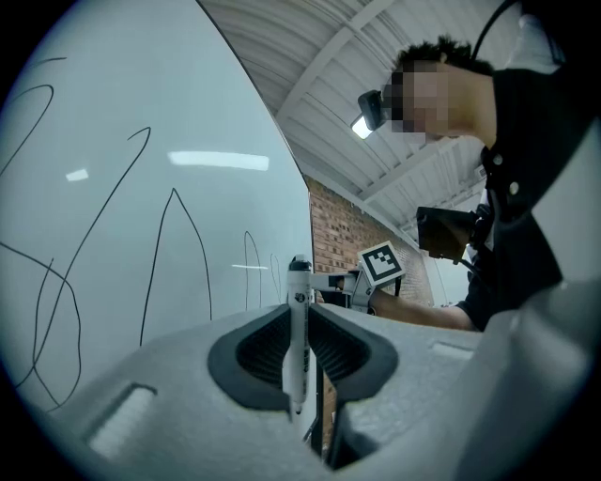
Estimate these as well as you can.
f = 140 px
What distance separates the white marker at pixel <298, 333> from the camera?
98 millimeters

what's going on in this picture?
a gripper is holding a marker near a whiteboard with dark scribbled lines on it, while a person in dark clothes with a device on their head leans in from the right.

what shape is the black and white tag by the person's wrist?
square

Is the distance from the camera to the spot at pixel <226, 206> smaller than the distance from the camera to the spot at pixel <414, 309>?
yes

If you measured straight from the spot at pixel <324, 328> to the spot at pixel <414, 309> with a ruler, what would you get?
243 millimeters

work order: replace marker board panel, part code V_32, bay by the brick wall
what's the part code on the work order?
the part code is V_32.

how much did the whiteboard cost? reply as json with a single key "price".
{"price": "can't tell from the photo"}

